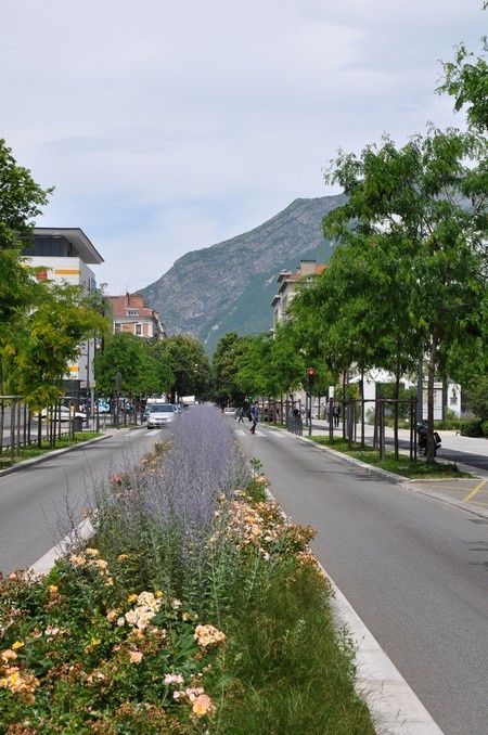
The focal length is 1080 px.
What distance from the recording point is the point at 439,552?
42.0ft

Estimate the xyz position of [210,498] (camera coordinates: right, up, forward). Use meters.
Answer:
(-0.27, -1.05, 8.70)

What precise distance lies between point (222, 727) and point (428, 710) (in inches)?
79.5

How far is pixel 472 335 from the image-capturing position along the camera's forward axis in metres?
25.9

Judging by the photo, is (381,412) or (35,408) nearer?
(381,412)

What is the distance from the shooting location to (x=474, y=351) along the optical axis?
27859 millimetres

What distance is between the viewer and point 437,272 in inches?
972

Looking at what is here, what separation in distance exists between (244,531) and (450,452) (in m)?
31.5

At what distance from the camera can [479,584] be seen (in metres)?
10.4

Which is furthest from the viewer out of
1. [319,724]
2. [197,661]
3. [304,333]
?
[304,333]

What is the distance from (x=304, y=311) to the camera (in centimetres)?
4494

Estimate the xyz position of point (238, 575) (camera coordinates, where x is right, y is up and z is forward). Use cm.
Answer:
(-4, -137, 715)

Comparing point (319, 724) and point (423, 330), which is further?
point (423, 330)

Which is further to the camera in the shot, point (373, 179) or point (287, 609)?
point (373, 179)

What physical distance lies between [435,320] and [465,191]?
321 centimetres

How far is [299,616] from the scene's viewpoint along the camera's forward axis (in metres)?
6.67

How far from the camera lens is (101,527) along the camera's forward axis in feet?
28.4

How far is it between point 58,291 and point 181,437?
26985 millimetres

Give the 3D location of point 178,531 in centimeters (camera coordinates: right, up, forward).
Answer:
(-44, -111, 734)

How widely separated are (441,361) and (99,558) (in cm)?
2138

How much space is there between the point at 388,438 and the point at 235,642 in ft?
160

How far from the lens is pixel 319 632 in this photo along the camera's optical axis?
6.46 metres

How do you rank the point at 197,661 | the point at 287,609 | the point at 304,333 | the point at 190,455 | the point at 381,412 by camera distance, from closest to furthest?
1. the point at 197,661
2. the point at 287,609
3. the point at 190,455
4. the point at 381,412
5. the point at 304,333
